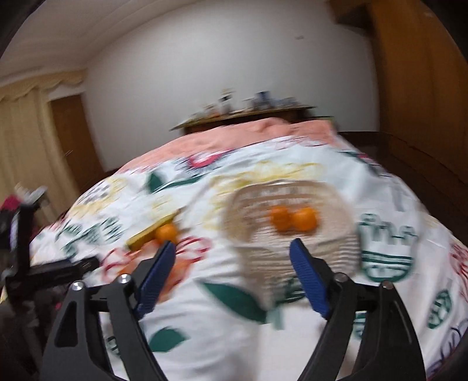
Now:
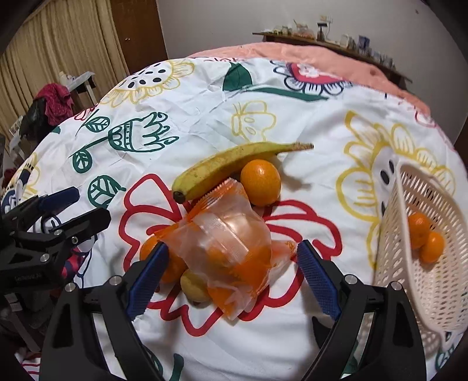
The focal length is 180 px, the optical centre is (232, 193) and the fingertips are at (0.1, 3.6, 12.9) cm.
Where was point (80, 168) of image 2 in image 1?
[70, 254]
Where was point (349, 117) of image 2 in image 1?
[216, 181]
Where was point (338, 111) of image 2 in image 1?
[208, 181]
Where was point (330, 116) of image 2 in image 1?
[203, 187]
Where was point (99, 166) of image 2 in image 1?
[82, 253]
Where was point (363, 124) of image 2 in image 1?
[226, 180]
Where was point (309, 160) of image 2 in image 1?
[191, 216]
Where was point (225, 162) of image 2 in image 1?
[147, 232]
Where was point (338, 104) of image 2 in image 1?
[209, 176]
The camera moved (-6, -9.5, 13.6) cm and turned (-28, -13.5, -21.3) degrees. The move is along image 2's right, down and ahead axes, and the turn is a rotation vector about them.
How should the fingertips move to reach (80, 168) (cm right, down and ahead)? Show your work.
Same point in image 1: (70, 254)
Lens distortion: too large to triangulate
Depth ≈ 17.6 cm
Right of the camera ≈ -20.6 cm
Down from the camera ≈ -3.3 cm
From the fingertips = (right, down, depth) - fingertips = (-20.6, -3.3, 17.6) - (0.1, 3.6, 12.9) = (-20.7, -6.9, 4.7) cm
Would closing now pinch that exact spot? no
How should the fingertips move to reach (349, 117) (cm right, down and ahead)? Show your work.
Same point in image 1: (216, 181)
Lens distortion: too large to triangulate
Depth ≈ 18.7 cm
Right of the camera ≈ 15.5 cm
Down from the camera ≈ -10.0 cm
From the fingertips = (right, down, depth) - fingertips = (15.5, -10.0, 18.7) - (0.1, 3.6, 12.9) = (15.4, -13.6, 5.8) cm
Would closing now pinch that exact spot? no
